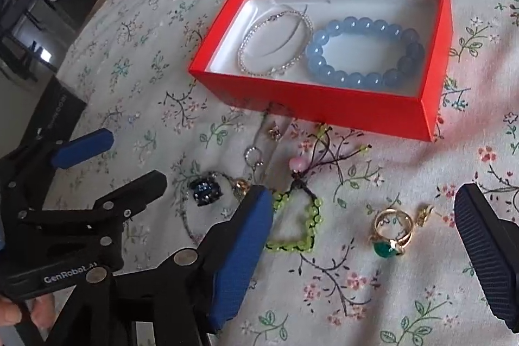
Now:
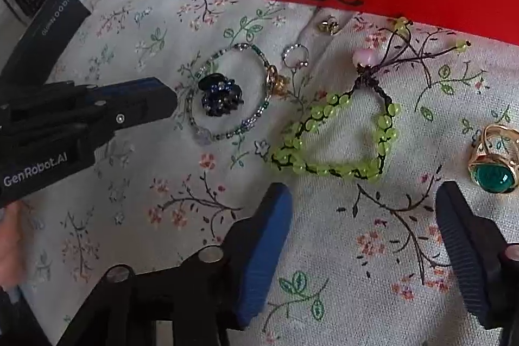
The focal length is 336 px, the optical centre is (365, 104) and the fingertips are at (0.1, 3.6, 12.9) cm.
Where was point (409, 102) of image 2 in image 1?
[329, 196]
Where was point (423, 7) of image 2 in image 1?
[336, 120]
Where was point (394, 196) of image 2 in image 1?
[324, 260]
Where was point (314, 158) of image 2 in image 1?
[271, 238]
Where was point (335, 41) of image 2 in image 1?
[279, 146]
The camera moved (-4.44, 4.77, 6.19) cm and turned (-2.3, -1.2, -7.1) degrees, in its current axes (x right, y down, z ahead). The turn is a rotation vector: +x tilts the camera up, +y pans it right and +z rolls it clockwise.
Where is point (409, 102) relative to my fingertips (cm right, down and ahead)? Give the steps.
Match in image 1: (329, 196)
Lens distortion: small
With the camera's turn undone = (329, 196) rotated by (2.3, 1.2, 7.1) degrees = (326, 177)
Parallax in x = 326 - 409 = -83 px
Pixels from centre = 326 - 365 = -39 px
Depth = (focal length × move right - pixels from centre × move ahead) / parallax = (336 × (-4.44) - (-39) × 6.19) / (-83) = (-1491.84 - (-241.41)) / (-83) = -1250.43 / (-83) = 15.1 cm
Right of the camera = (x - centre x) × depth / focal length = (409 - 365) × 15.1 / 336 = 2.0 cm
Down from the camera = (y - centre y) × depth / focal length = (102 - 104) × 15.1 / 336 = -0.1 cm
Offset = (right, down, depth) - fingertips = (2.0, -0.1, 15.1) - (0.1, 3.6, 12.9) = (1.9, -3.7, 2.2) cm
Between the fingers? no
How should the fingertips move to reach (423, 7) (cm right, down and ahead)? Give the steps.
Match in image 1: (336, 120)
Lens distortion: small
With the camera's turn undone = (336, 120) rotated by (2.3, 1.2, 7.1) degrees = (342, 103)
Parallax in y = 103 - 7 = 96 px
Pixels from centre = 103 - 104 = -1 px
Depth = (focal length × move down - pixels from centre × move ahead) / parallax = (336 × 4.77 - (-1) × 6.19) / 96 = (1602.72 - (-6.19)) / 96 = 1608.91 / 96 = 16.8 cm
Right of the camera ≈ 3.0 cm
Down from the camera ≈ -5.0 cm
Offset = (right, down, depth) - fingertips = (3.0, -5.0, 16.8) - (0.1, 3.6, 12.9) = (2.9, -8.6, 3.9) cm
Between the fingers? no
